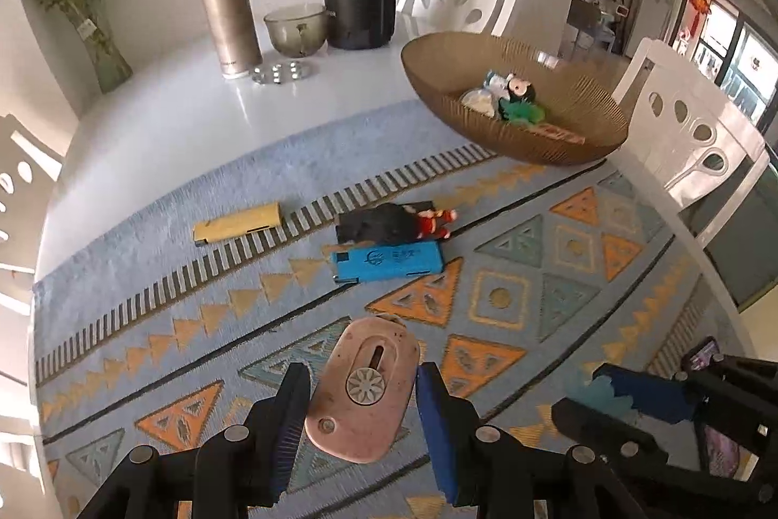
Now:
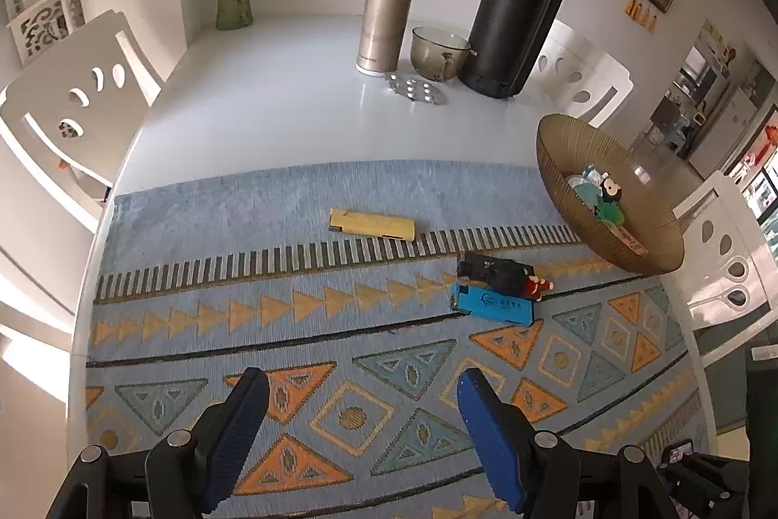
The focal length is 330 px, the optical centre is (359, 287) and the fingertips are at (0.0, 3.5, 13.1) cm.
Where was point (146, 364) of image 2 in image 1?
[80, 428]
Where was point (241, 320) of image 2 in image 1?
[137, 364]
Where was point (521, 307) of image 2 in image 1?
[423, 252]
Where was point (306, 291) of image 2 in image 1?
[184, 316]
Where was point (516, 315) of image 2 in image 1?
[418, 264]
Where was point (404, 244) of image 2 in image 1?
[274, 232]
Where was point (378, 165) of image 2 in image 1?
[240, 162]
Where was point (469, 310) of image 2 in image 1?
[355, 277]
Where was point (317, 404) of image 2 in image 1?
[215, 428]
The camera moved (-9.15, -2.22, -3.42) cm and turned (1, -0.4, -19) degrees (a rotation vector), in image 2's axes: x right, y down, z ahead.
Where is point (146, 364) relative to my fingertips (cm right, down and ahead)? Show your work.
In image 1: (80, 428)
Lens distortion: too large to triangulate
Depth ≈ 21.7 cm
Right of the camera ≈ -17.0 cm
Down from the camera ≈ 6.1 cm
From the fingertips = (right, down, depth) − fingertips = (-17.0, 6.1, 21.7) − (0.0, 3.5, 13.1) = (-17.0, 2.6, 8.6) cm
Would closing now pinch that exact spot? no
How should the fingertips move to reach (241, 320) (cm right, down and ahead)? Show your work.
In image 1: (137, 364)
Lens distortion: too large to triangulate
Depth ≈ 24.7 cm
Right of the camera ≈ -9.3 cm
Down from the camera ≈ 2.6 cm
From the fingertips = (right, down, depth) − fingertips = (-9.3, 2.6, 24.7) − (0.0, 3.5, 13.1) = (-9.3, -0.9, 11.6) cm
Would closing now pinch that exact spot? no
